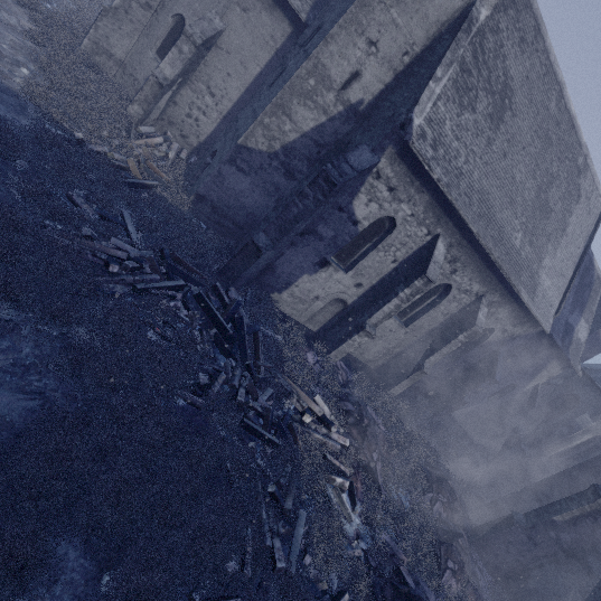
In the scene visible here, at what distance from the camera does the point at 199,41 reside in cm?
1284

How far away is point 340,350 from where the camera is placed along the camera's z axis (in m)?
13.7

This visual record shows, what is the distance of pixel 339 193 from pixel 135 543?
30.3 ft

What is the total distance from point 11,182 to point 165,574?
27.1ft

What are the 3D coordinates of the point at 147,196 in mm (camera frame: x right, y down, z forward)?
(-4735, -3231, 11450)

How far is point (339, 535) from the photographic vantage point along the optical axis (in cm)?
825

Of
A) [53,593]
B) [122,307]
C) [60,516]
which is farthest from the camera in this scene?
[122,307]

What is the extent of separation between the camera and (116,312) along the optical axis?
7.86 metres

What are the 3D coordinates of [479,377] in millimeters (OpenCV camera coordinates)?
(9123, 3927, 17678)

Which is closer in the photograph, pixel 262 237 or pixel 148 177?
pixel 262 237

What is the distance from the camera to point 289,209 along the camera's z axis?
410 inches

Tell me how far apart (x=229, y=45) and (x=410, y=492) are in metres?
17.4

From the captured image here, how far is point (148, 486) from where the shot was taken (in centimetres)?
590

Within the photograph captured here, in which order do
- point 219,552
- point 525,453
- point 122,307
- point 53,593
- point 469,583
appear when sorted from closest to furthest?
point 53,593 → point 219,552 → point 122,307 → point 469,583 → point 525,453

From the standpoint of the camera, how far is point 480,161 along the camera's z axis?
11943mm

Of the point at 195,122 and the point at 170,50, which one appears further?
the point at 195,122

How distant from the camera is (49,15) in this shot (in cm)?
1462

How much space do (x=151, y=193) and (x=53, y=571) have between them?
10186mm

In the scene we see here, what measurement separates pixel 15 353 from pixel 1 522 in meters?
2.62

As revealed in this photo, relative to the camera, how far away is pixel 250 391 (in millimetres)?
9118

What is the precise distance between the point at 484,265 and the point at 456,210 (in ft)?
10.4

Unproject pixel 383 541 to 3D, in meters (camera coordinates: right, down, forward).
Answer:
(2.24, 6.46, 9.44)
